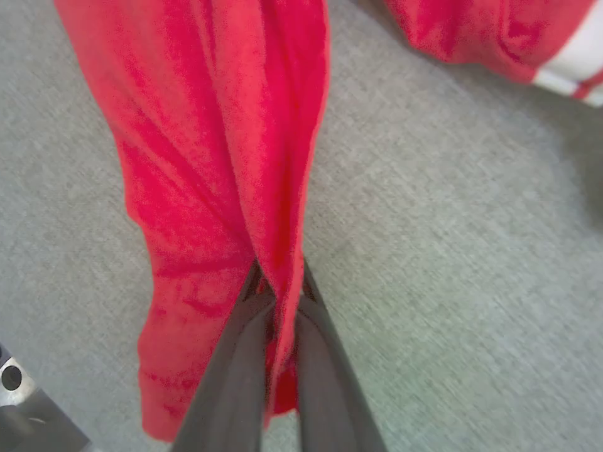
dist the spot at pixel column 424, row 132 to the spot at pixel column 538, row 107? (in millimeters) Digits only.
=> 39
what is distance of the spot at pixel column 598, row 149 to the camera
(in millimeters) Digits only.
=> 109
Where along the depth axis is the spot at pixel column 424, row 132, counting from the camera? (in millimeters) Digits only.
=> 107
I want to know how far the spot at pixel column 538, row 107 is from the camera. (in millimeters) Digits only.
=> 108
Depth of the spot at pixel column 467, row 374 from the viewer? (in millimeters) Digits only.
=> 105
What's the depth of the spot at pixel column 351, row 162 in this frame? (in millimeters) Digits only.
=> 106
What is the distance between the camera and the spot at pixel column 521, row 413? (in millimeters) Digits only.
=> 105
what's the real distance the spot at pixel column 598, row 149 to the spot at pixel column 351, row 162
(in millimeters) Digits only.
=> 82
